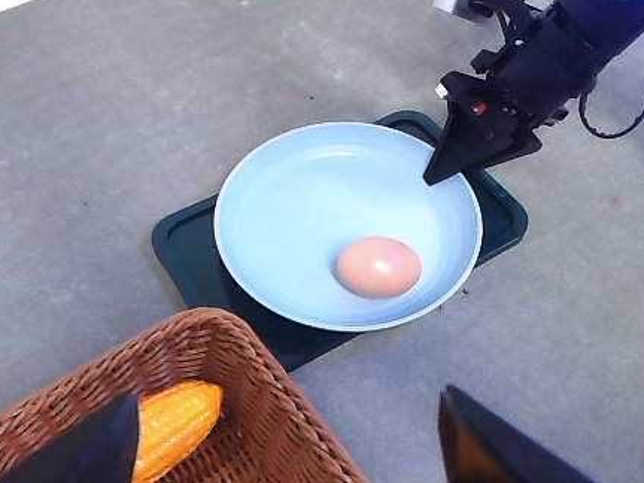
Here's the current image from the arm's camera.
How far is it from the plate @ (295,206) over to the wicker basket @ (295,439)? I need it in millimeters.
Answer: Roughly 219 millimeters.
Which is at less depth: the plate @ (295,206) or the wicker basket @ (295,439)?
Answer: The wicker basket is in front.
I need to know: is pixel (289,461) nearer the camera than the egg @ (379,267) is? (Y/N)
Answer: Y
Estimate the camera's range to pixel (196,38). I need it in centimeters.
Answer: 69.3 centimeters, roughly.
